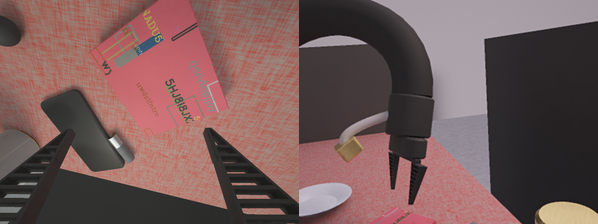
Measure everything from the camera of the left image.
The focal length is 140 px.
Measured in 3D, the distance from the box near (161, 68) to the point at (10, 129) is 264 mm.
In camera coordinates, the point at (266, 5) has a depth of 112 mm.
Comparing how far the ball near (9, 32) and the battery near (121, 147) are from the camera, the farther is the battery.
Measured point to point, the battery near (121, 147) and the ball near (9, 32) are 171 mm apart.
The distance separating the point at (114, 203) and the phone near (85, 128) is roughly 432 mm.
